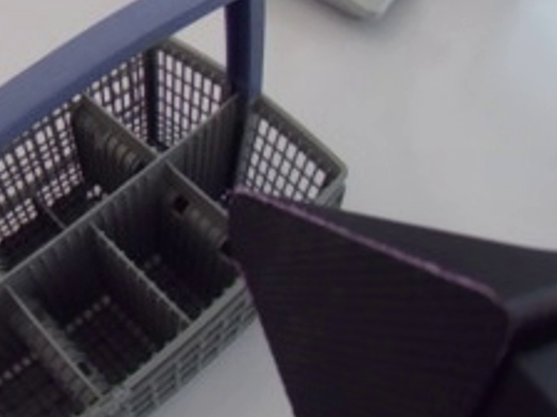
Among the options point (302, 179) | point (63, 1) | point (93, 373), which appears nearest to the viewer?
point (93, 373)

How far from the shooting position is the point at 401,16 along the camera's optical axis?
52.5 cm

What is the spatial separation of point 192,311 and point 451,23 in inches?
14.79

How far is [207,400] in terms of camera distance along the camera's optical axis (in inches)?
13.20

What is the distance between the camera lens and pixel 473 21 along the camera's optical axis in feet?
1.77

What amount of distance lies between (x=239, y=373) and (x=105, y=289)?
0.328 feet

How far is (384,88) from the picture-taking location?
47.6 centimetres

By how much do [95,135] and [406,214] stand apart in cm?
23.5

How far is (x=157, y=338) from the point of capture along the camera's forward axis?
0.32 meters

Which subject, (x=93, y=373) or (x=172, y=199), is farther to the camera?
(x=172, y=199)

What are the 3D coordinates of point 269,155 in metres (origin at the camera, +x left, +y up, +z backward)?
(0.005, 0.031, -0.331)

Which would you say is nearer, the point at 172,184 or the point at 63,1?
the point at 172,184

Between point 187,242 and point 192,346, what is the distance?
0.07 m

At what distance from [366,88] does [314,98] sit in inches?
1.97

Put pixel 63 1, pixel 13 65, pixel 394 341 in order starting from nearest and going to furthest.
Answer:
pixel 394 341
pixel 13 65
pixel 63 1

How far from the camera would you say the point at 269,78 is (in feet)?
1.51

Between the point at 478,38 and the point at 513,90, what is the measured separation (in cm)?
6.6

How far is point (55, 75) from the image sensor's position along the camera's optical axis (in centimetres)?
16.5

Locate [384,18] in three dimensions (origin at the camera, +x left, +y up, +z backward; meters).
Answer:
(-0.110, 0.172, -0.520)

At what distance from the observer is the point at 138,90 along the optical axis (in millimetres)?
349

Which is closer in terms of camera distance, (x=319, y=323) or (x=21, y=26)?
(x=319, y=323)

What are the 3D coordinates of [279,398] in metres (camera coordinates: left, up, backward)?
(-0.008, -0.118, -0.343)

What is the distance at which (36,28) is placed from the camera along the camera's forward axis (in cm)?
45.1
